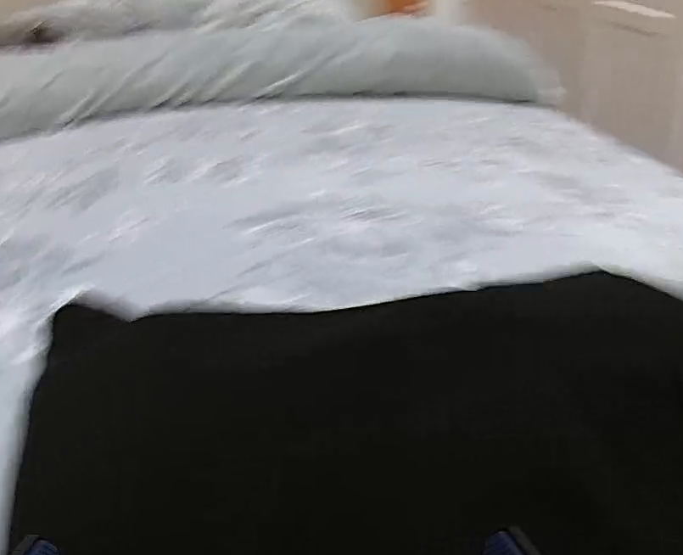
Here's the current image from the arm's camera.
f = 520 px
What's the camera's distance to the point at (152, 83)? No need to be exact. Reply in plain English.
From the lens, the point at (152, 83) is about 862 millimeters away.
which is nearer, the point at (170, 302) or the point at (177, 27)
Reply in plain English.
Weighing the point at (170, 302) against the point at (177, 27) for camera distance, the nearer is the point at (170, 302).
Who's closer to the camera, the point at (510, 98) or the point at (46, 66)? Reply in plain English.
In the depth comparison of the point at (510, 98) and the point at (46, 66), the closer one is the point at (46, 66).
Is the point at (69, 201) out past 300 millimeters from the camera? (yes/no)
yes
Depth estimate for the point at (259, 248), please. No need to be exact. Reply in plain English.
Looking through the camera, the point at (259, 248) is about 409 millimeters away.
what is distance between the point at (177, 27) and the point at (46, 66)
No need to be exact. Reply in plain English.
Taking depth into account, the point at (177, 27) and the point at (46, 66) are 474 millimeters apart.
